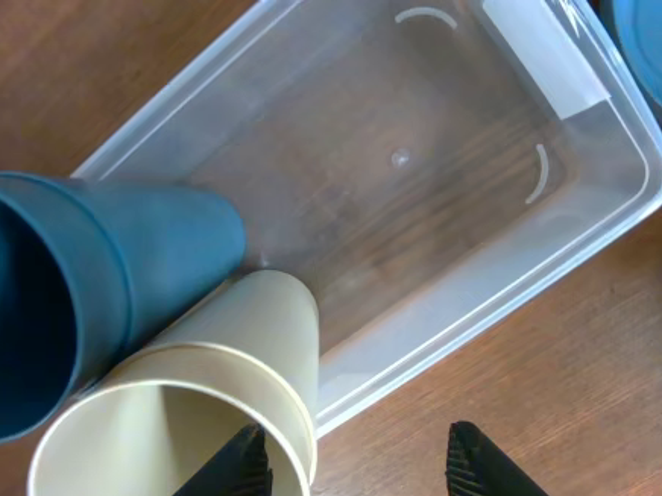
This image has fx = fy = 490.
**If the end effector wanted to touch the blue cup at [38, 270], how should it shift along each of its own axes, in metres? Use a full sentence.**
In the end effector's own frame, reaching the blue cup at [38, 270] takes a move of 0.150 metres to the left, 0.027 metres down and 0.134 metres forward.

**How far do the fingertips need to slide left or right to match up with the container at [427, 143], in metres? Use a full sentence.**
The off-center distance of the container at [427, 143] from the gripper centerline is 0.043 metres to the right.

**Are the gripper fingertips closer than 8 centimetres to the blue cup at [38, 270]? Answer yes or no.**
No.

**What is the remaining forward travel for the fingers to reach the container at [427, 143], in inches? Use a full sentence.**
The fingertips would draw level with the container at [427, 143] after a forward move of 10.2 inches.

